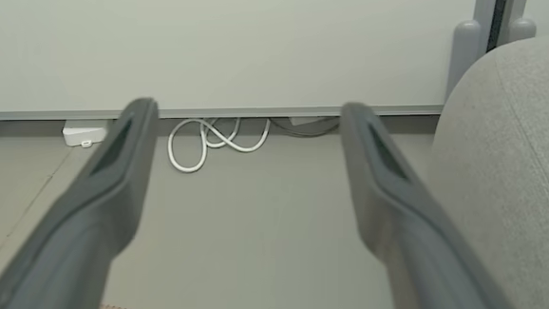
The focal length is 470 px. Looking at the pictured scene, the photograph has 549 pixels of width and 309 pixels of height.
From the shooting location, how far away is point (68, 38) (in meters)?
0.784

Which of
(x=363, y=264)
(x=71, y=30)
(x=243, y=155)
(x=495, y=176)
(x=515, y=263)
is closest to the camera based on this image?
(x=515, y=263)

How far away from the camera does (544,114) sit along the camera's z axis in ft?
1.203

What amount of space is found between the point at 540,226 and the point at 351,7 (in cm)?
48.9

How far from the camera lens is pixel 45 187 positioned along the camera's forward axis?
2.768 ft

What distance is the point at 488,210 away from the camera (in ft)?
1.201

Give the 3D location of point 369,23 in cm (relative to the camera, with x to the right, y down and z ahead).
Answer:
(15.0, -21.0, 72.7)

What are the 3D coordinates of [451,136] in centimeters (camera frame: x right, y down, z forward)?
(17.8, -1.9, 47.6)

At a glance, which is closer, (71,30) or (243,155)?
(71,30)

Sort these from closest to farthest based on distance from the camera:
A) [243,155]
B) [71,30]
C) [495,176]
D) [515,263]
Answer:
[515,263] < [495,176] < [71,30] < [243,155]

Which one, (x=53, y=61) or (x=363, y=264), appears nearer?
(x=363, y=264)

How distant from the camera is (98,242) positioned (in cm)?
7.5

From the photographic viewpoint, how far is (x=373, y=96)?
81.9 cm

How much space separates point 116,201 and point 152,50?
0.757 meters

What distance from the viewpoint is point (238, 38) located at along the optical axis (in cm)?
76.1

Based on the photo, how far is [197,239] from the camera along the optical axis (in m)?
0.737

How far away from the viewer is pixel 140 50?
2.593ft

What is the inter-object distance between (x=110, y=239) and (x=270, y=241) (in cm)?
65.7

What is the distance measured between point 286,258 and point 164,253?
0.185m

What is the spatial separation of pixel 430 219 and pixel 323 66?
72.9 centimetres

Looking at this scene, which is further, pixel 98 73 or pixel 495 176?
pixel 98 73

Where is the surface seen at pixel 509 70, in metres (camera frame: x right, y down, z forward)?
(0.219, -0.078, 0.432)

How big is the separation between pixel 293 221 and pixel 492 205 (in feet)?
1.371
